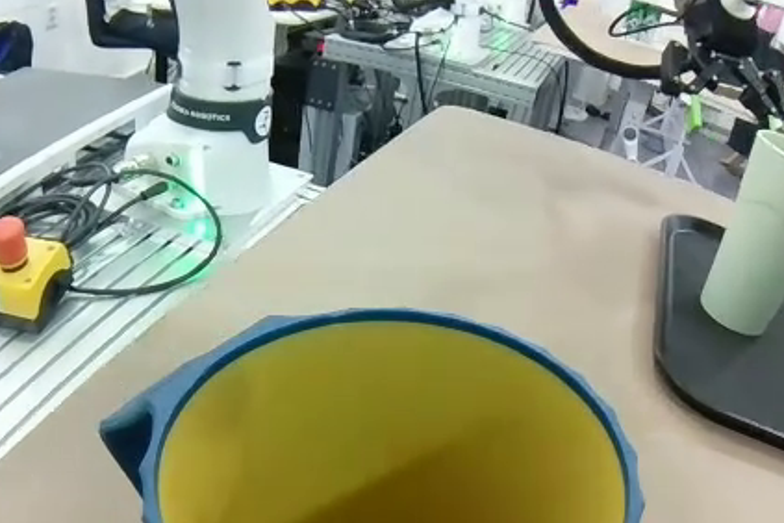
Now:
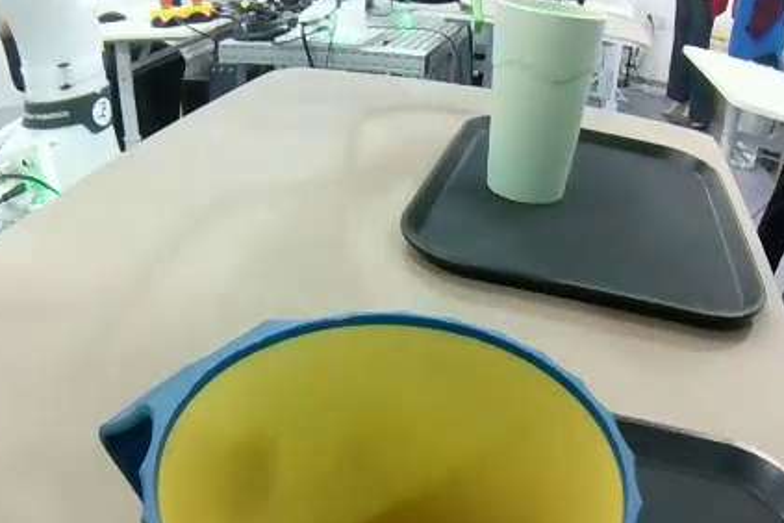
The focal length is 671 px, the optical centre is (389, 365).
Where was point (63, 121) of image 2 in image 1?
[222, 125]
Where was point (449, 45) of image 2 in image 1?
[552, 77]
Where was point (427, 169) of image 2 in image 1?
[640, 274]
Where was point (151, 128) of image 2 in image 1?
hidden
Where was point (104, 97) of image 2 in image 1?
[268, 105]
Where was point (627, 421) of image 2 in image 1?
out of view
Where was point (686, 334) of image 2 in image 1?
out of view
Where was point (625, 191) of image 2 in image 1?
out of view
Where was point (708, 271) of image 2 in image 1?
out of view
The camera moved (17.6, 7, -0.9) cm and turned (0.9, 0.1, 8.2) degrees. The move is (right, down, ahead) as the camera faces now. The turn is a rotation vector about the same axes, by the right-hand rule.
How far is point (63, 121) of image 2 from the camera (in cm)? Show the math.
Match in image 1: (222, 125)
Lens distortion: too large to triangulate
Depth ≈ 72.9 cm
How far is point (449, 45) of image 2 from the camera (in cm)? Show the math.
Match in image 1: (552, 77)
Lens distortion: too large to triangulate
Depth ≈ 184.6 cm
